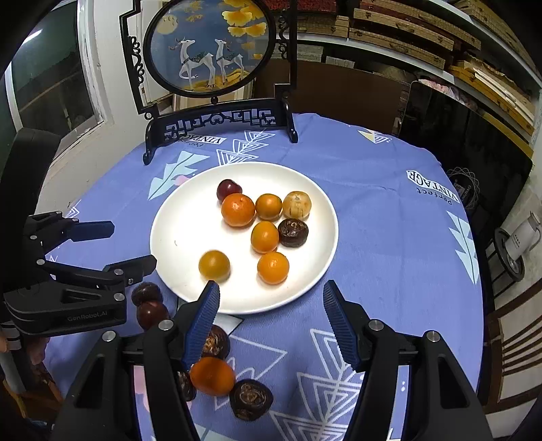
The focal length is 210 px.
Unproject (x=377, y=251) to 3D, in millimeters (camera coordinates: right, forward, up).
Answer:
(152, 273, -29)

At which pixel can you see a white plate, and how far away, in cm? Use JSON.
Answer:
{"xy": [176, 234], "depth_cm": 28.2}

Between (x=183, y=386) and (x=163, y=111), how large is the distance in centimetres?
166.8

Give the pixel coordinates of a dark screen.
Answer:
(467, 136)

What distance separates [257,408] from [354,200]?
333 millimetres

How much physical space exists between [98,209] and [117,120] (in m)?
1.073

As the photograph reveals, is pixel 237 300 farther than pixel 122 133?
No

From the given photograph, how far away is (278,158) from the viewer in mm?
424

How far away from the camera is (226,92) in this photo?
0.409m

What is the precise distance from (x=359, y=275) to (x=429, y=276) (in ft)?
0.389

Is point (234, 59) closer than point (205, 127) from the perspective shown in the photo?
Yes

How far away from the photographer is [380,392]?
42 mm

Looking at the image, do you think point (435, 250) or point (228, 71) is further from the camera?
point (228, 71)

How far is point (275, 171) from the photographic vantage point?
0.342 meters

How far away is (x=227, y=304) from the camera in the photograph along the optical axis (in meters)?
0.213

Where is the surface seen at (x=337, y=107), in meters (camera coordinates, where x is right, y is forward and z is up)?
(0.355, 0.960, 0.678)

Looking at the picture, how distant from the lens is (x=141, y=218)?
1.044 feet

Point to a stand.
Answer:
[210,48]

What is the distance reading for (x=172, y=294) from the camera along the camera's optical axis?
0.236m

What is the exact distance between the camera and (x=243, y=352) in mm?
197
